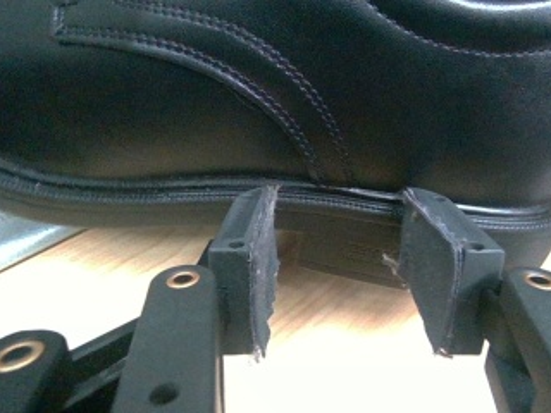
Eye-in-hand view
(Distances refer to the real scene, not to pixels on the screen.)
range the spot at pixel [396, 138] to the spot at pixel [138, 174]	9.3 centimetres.
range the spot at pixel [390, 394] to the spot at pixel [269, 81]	12.7 centimetres.
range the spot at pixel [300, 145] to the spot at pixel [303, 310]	7.9 centimetres.
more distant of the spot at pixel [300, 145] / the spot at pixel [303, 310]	The spot at pixel [303, 310].
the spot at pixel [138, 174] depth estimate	14.2 centimetres.
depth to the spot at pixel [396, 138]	11.9 centimetres.
